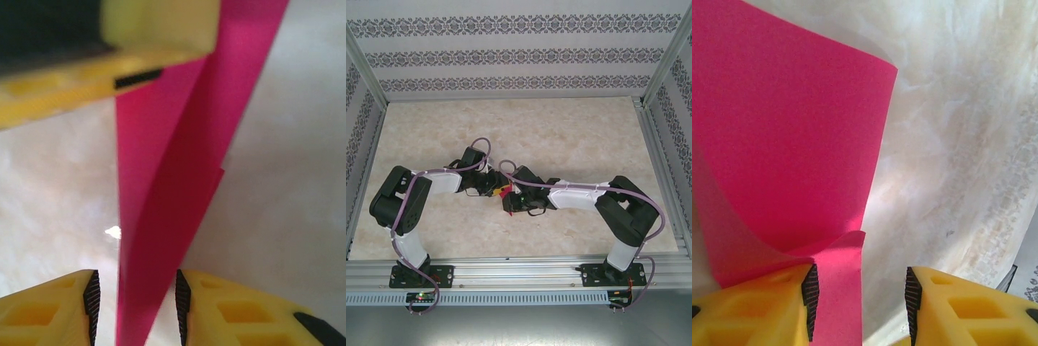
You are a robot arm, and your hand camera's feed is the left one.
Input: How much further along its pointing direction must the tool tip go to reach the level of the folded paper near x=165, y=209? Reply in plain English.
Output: In the pointing direction, the distance still to close between the jaws and the folded paper near x=165, y=209 is 2.0 cm.
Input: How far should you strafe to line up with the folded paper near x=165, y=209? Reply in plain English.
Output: The left-right offset of the folded paper near x=165, y=209 with respect to the end effector is 1.0 cm to the right.
